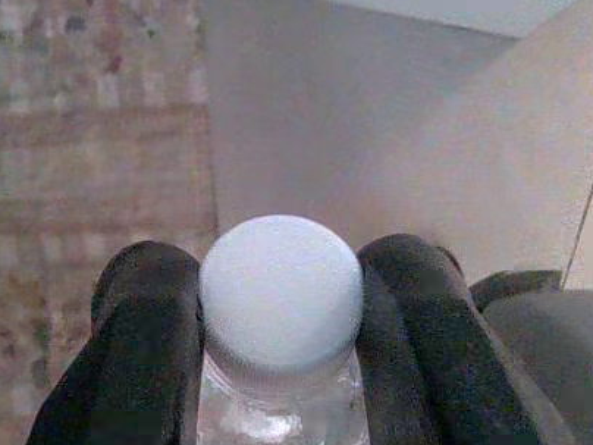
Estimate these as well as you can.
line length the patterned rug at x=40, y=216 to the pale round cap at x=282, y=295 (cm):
61.8
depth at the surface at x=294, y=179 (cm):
62.8
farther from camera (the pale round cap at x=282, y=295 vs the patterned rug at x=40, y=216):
patterned rug
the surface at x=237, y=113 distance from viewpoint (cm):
62.3
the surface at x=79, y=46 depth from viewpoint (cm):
61.8
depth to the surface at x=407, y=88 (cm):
61.3
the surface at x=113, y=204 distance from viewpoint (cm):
63.6
